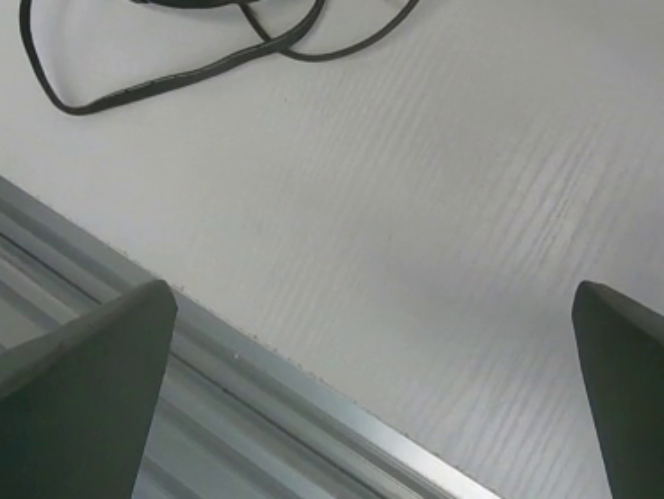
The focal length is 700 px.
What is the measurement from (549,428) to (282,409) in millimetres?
119

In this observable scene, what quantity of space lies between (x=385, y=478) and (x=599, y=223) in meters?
0.14

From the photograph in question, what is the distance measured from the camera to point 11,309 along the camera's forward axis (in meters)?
0.38

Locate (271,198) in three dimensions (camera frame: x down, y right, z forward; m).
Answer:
(-0.024, -0.027, 0.321)

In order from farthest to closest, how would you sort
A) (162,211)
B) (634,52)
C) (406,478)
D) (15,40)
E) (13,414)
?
1. (15,40)
2. (162,211)
3. (406,478)
4. (634,52)
5. (13,414)

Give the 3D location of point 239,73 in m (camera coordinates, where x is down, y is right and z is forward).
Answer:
(-0.083, -0.042, 0.326)

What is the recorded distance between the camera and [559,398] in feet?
0.90

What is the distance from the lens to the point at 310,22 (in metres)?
0.31

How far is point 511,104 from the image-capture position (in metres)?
0.28

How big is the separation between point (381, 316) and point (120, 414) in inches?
7.26

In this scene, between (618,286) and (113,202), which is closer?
(618,286)

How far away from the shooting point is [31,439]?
0.312 ft

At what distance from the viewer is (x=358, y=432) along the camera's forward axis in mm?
308

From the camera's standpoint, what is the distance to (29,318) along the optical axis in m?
0.38

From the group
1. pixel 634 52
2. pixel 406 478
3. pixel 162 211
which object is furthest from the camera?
pixel 162 211

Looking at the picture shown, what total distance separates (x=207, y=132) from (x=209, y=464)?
0.16 meters

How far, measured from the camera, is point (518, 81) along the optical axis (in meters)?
0.28

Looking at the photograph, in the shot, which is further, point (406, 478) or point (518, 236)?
point (406, 478)

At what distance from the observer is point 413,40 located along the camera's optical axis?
29.3cm

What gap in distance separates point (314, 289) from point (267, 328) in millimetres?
30

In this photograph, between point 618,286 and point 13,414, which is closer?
point 13,414

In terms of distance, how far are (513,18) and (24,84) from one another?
0.26m

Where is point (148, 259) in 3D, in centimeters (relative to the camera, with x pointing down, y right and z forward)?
(0.3, -8.9, 34.8)
